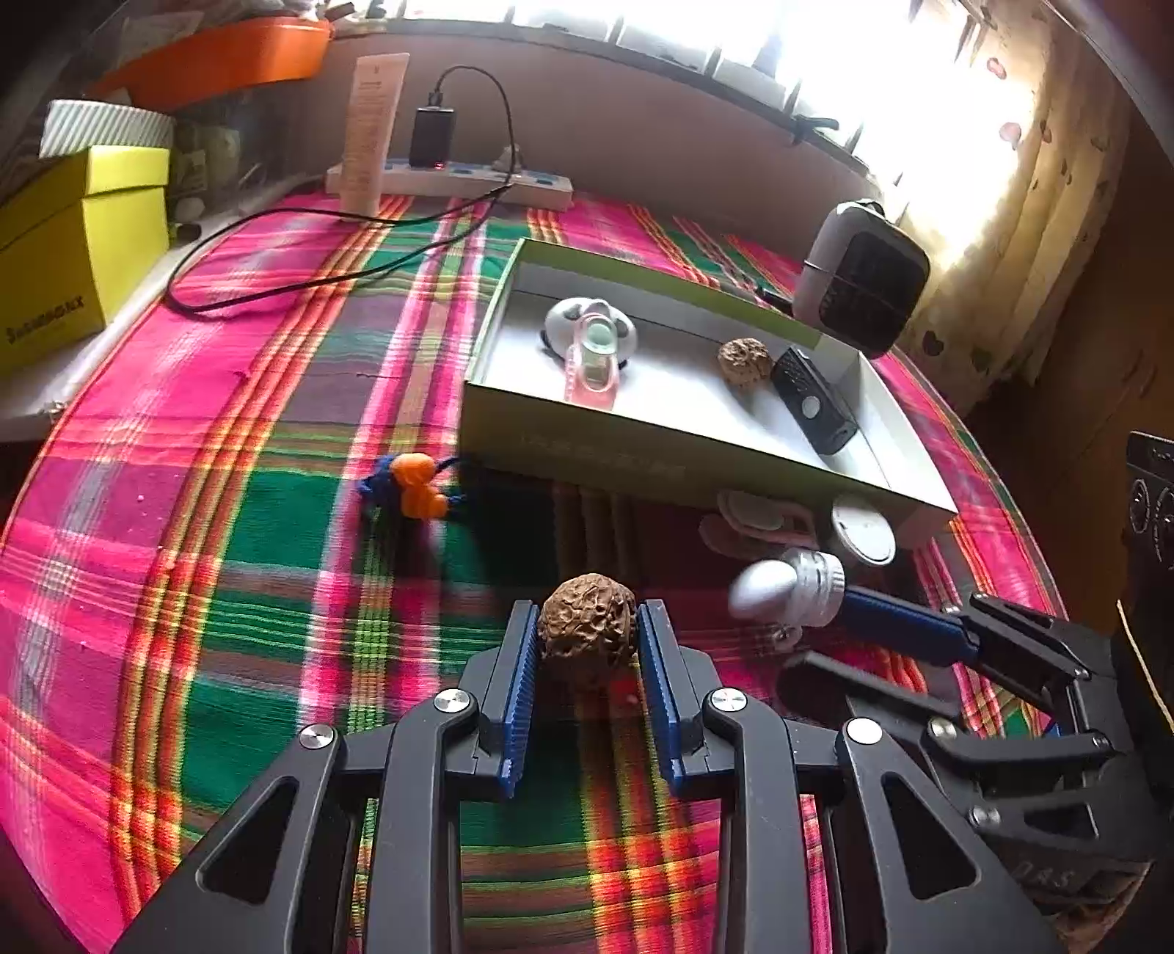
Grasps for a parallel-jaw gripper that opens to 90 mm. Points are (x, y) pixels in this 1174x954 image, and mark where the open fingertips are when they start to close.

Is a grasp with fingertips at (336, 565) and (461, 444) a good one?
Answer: No

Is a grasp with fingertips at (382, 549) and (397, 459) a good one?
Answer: Yes

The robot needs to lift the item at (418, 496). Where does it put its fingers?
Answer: [[390, 450], [417, 565]]

